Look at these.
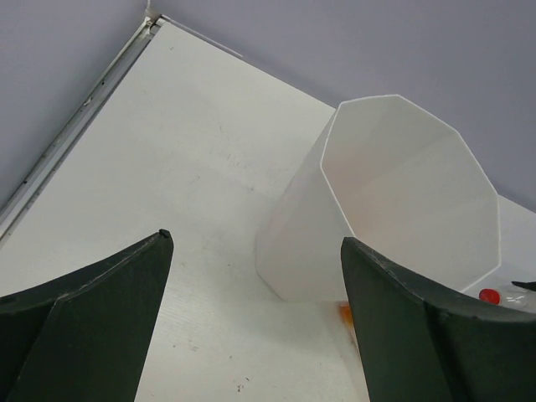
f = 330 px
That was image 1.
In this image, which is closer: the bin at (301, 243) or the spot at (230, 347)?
bin at (301, 243)

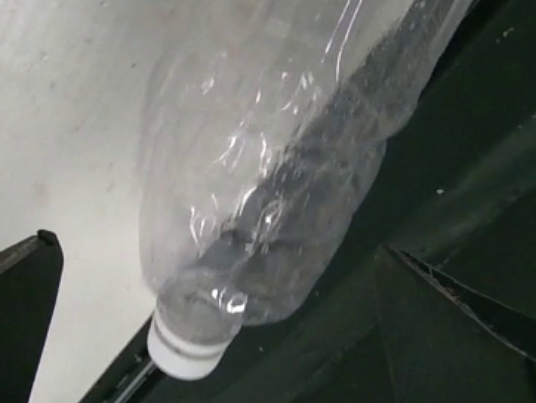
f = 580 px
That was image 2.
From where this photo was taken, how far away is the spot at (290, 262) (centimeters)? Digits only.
19

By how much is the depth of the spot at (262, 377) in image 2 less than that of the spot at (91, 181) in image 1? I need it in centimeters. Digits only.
21

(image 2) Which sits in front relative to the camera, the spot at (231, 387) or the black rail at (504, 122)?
black rail at (504, 122)

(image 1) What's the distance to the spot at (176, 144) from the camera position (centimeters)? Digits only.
57

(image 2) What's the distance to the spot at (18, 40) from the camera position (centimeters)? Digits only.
17

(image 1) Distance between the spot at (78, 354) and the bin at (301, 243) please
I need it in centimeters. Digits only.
29

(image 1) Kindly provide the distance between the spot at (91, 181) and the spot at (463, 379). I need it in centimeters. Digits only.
53

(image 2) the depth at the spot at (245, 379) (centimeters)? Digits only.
28

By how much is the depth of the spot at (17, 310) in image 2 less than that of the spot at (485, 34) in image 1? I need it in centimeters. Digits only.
43

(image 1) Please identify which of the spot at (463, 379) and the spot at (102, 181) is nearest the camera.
spot at (463, 379)

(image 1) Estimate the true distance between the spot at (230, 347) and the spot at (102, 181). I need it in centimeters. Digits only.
31

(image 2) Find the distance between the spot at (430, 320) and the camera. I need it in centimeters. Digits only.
11

